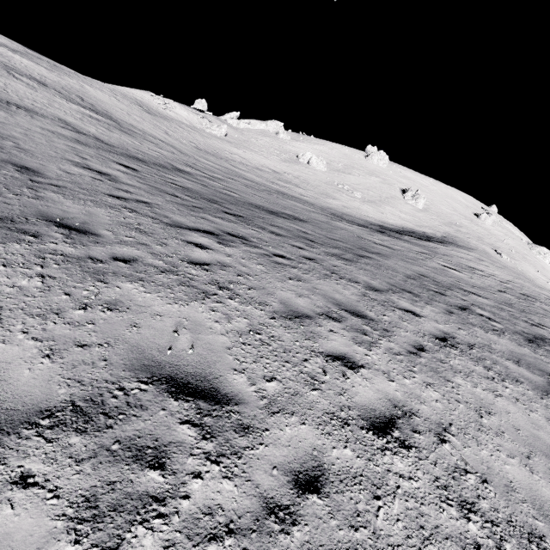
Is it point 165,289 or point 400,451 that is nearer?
point 400,451

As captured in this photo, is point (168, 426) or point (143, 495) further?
point (168, 426)

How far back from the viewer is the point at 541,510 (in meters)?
3.08

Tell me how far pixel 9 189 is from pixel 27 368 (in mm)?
5219

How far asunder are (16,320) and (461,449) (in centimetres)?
531

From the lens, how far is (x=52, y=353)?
2588 millimetres

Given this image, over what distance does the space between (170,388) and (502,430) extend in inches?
189

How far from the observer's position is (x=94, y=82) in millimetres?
43625

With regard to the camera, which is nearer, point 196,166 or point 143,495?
point 143,495

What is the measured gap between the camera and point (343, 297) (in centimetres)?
657

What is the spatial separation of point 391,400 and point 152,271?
13.6 ft

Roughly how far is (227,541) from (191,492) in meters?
0.39

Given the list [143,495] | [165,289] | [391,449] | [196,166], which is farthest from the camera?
[196,166]

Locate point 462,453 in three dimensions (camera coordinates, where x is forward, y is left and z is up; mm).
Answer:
(3420, -2335, -2218)

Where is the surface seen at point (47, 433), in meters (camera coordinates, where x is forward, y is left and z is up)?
(2.02, 1.67, -1.17)

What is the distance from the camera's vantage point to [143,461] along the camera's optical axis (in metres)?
2.10

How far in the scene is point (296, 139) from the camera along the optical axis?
78.4 meters

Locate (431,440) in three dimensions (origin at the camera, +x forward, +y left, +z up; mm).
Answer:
(3422, -1952, -2058)

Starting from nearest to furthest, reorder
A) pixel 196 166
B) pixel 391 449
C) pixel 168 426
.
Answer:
pixel 168 426, pixel 391 449, pixel 196 166

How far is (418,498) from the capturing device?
8.77ft

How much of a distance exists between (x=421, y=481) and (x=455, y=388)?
2404mm

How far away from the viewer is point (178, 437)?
2.34 meters

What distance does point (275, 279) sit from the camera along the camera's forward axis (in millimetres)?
6105
